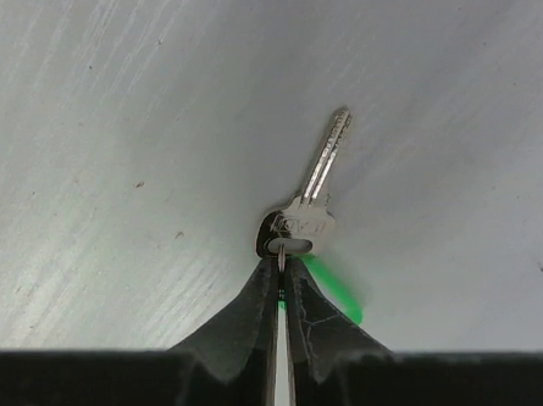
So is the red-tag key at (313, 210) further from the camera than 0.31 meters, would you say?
Not found.
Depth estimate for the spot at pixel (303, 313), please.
0.097 meters.
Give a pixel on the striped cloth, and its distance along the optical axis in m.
Not in frame.
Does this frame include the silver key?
Yes.
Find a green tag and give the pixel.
(337, 292)
